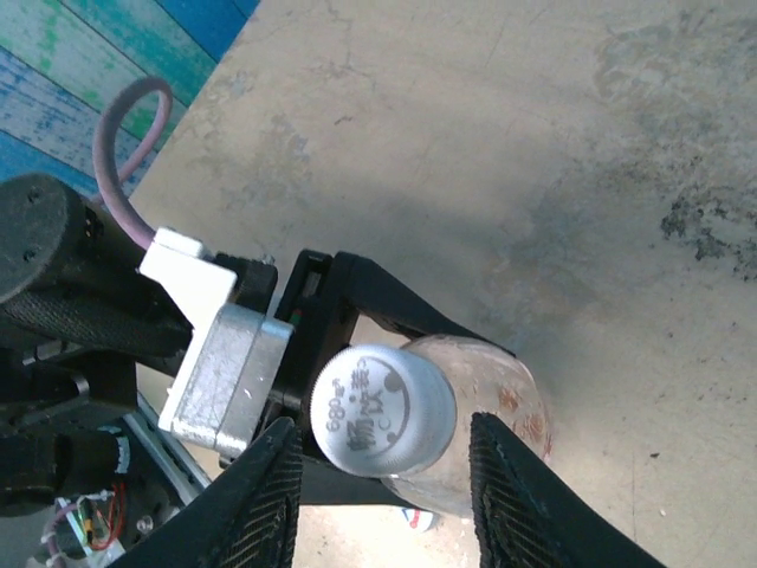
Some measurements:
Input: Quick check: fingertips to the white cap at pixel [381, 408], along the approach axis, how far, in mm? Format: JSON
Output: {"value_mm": 10}
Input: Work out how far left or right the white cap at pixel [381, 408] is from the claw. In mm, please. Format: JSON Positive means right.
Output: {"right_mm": -1}
